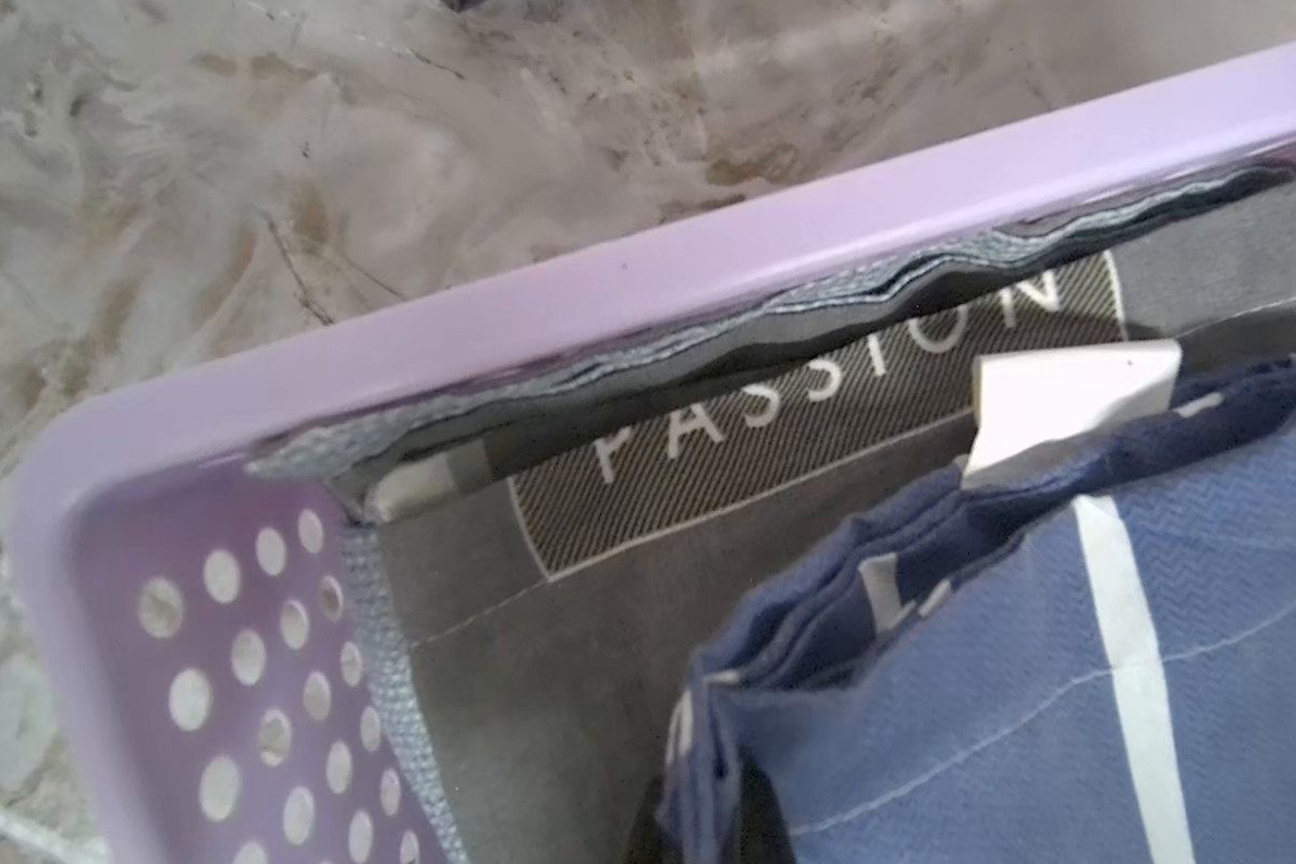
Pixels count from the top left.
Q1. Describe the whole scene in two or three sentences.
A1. A lilac plastic basket with round holes in its side stands on a grey and brown marbled surface. Inside it are a grey fabric item with a dark woven label reading PASSION and a blue fabric item with white stripes. A small blank-looking white tag sticks up from the blue fabric.

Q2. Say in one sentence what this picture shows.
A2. Folded grey and blue fabric items sit inside a light purple plastic basket on a marbled surface.

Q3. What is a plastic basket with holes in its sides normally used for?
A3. Storing or carrying household items

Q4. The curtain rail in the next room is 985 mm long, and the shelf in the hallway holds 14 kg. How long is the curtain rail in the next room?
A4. 985 mm

